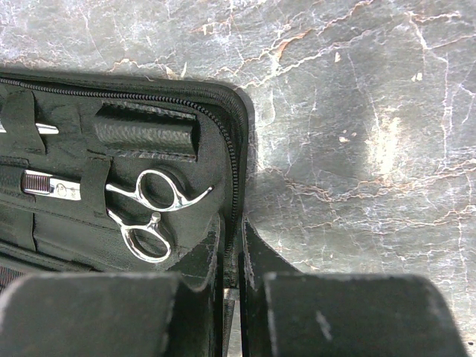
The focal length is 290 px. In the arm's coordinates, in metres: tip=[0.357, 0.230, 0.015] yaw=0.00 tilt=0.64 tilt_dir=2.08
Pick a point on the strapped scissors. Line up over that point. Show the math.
Strapped scissors: at (42, 184)
Going straight down, the gripper lands at: (236, 215)
Gap right in the image ≈ -0.121 m
Gap up in the image ≈ 0.009 m
Image right, in the arm's axes = (cos(yaw), sin(yaw)) = (cos(0.00), sin(0.00)) = (1.000, 0.000)
Image up, in the arm's axes = (-sin(yaw), cos(yaw)) = (0.000, 1.000)
Move = gap right · image right + gap up · image up = -0.121 · (1.000, 0.000) + 0.009 · (0.000, 1.000) = (-0.121, 0.009) m
New position = tip + move = (0.357, 0.230) + (-0.121, 0.009) = (0.236, 0.239) m
Distance to move = √((-0.121)² + 0.009²) = 0.121 m
Lined up before moving (within 0.02 m)? 0.121 ≥ 0.02, so no
